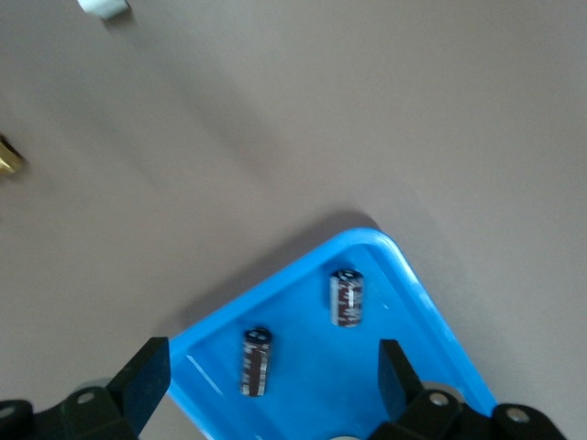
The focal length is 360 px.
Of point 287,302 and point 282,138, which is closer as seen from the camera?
point 282,138

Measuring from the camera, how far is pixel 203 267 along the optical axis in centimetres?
34.5

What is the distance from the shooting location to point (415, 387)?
0.378 ft

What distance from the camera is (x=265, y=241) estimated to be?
33.8cm

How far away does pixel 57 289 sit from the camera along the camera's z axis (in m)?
0.354

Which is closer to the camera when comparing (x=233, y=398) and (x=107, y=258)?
(x=107, y=258)

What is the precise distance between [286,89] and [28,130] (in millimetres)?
233

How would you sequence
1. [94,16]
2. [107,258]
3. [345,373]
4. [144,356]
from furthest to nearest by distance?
[345,373], [107,258], [94,16], [144,356]

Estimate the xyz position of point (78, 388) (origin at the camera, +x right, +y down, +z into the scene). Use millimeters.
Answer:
(-238, 179, 384)

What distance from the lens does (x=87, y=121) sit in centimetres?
31.2

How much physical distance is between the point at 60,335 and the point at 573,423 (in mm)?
555

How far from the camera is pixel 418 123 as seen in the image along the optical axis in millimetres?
308

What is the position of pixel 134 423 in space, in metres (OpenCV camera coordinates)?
(-0.056, 0.069, 0.121)

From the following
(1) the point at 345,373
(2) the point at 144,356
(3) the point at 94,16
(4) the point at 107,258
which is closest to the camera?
(2) the point at 144,356

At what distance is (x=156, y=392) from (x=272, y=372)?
0.252 metres

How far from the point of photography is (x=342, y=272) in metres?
0.329

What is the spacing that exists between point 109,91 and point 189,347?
254 mm

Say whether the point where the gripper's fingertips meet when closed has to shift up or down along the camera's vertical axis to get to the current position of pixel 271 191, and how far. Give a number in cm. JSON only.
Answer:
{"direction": "up", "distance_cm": 9.2}

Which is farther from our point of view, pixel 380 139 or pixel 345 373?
pixel 345 373

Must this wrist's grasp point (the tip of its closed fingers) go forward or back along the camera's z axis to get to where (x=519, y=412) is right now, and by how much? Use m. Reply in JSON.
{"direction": "back", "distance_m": 0.069}

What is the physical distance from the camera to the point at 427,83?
11.81 inches

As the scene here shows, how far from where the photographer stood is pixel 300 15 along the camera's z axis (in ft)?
0.946

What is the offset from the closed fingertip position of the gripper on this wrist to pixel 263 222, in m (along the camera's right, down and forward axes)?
(-0.020, -0.064, 0.169)

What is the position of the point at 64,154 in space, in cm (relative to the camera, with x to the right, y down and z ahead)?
(-21.1, -6.3, 32.0)

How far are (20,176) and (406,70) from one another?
1.179 ft

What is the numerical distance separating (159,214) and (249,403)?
222 mm

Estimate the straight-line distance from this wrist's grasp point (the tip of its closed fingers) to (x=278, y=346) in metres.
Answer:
0.209
